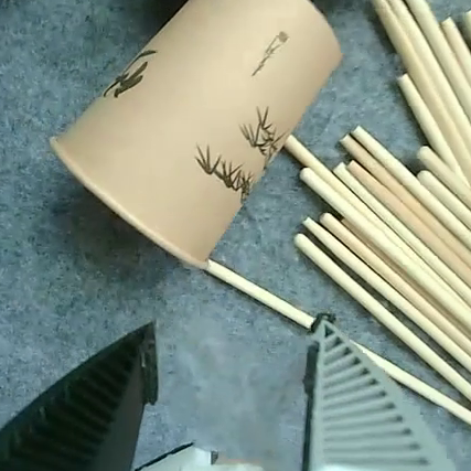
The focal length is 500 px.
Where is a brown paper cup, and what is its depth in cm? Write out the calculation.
Pixel: (174, 143)
Opposite edges: (135, 58), (276, 151)
Size in the image = sqrt((276 - 135)^2 + (151 - 58)^2) = 169 px
Actual size ≈ 5.4 cm
Distance from the camera = focal length * actual size / size in the image = 500 * 5.4 / 169 = 16.0 cm
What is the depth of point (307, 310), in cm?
23.3
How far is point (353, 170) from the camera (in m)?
0.21
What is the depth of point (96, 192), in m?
0.14
